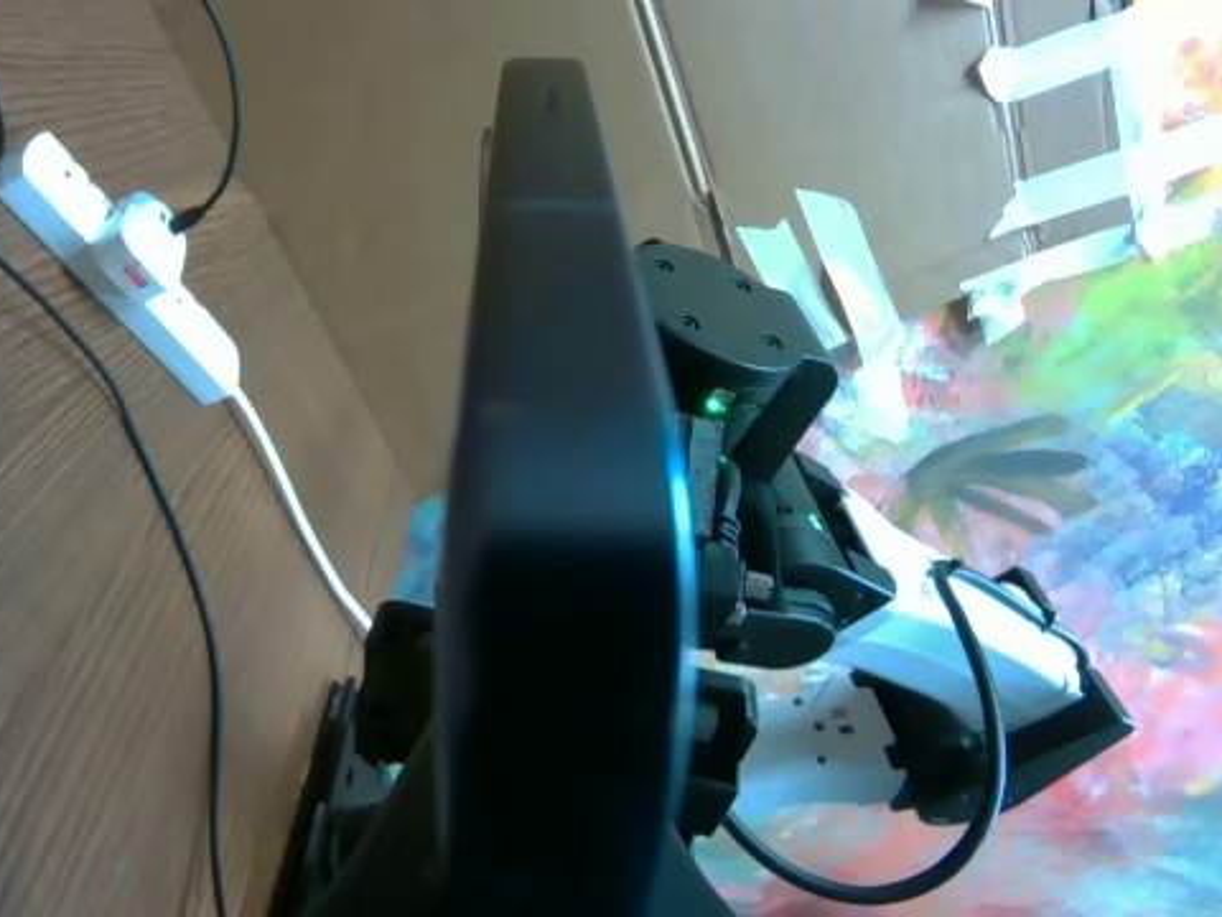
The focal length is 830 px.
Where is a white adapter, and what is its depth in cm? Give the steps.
Position in the image: (115, 243)
Endpoints: (26, 144), (238, 361)
Span in the image = sqrt((238 - 26)^2 + (361 - 144)^2) = 303 px
Actual span: about 19.8 cm
Distance from the camera = focal length * actual span / span in the image = 830 * 19.8 / 303 = 54.2 cm
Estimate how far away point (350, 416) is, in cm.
90.0
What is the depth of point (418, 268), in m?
0.90
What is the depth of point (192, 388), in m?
0.60
